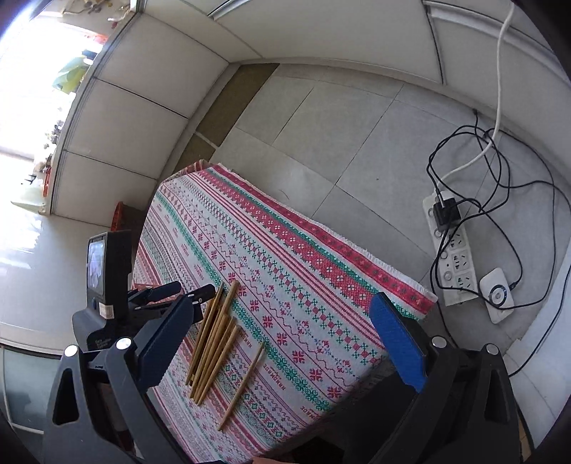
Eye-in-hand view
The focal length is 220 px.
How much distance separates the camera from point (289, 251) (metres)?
~0.246 metres
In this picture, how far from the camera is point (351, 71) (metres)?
~0.539 metres
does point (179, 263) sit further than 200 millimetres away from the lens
Yes
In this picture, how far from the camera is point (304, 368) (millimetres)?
~206 millimetres
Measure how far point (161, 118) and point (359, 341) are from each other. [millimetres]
~1275 millimetres
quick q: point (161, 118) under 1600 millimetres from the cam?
Yes
